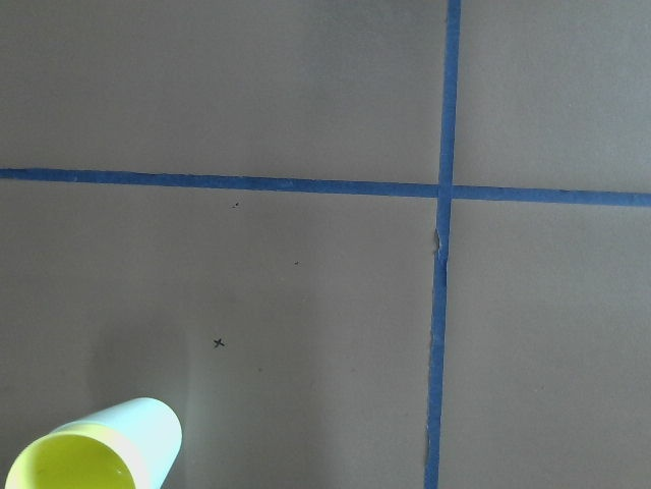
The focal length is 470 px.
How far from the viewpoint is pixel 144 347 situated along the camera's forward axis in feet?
1.176

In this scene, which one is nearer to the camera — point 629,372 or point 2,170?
point 629,372

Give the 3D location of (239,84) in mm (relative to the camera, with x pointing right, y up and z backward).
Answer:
(-67, 122, -362)

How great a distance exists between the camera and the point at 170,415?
347 millimetres

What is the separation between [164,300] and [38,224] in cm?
11.6

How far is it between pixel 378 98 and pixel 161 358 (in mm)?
257

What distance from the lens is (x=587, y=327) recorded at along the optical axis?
0.344m

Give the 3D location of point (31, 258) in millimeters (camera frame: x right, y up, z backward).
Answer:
(-230, -12, -365)

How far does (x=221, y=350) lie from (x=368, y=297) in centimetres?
11.8

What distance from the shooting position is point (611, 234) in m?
0.345

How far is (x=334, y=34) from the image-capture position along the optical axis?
1.179 feet

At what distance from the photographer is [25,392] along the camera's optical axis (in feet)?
1.187

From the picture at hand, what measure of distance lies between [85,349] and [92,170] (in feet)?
0.453

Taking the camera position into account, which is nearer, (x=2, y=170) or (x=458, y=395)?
(x=458, y=395)

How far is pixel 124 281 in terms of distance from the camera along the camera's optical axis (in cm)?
36.1

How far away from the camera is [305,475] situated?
350mm

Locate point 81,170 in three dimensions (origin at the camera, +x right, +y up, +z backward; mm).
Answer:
(-190, 56, -365)

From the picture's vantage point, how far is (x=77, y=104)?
1.205 ft

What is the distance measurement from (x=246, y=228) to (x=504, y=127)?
0.680 ft

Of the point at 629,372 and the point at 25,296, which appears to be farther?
the point at 25,296

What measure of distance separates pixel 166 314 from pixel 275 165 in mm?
140
